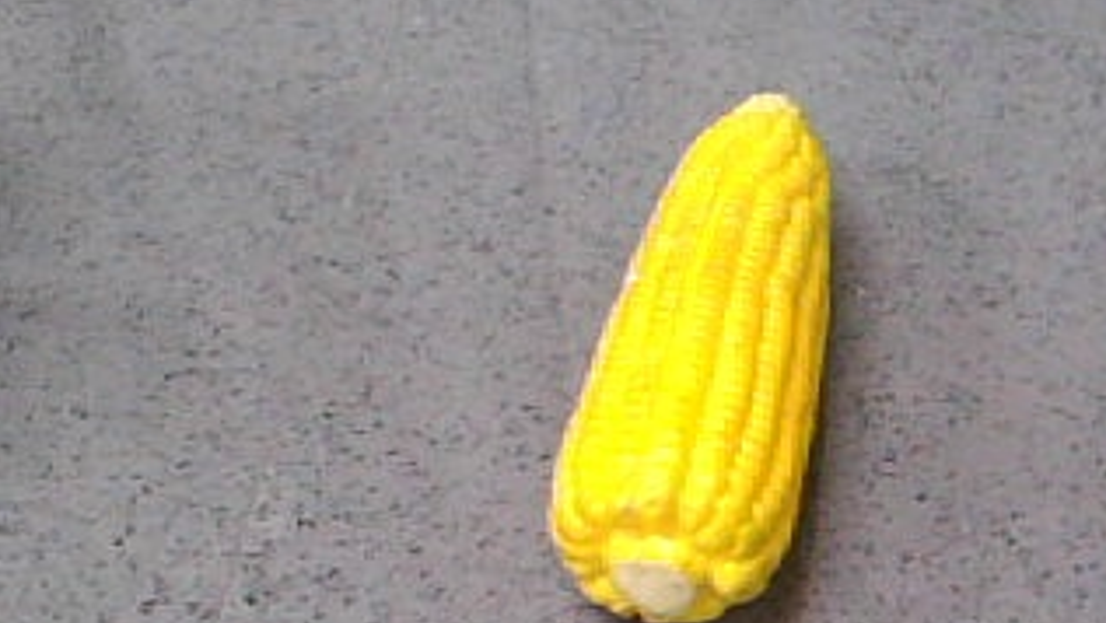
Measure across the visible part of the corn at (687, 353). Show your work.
Physical size: about 5.0 cm
Opposite edges: (601, 337), (821, 378)
Size in pixels = sqrt((821 - 601)^2 + (378 - 337)^2) = 224 px
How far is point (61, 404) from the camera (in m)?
0.43
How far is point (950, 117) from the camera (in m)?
0.52
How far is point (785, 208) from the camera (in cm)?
41.4
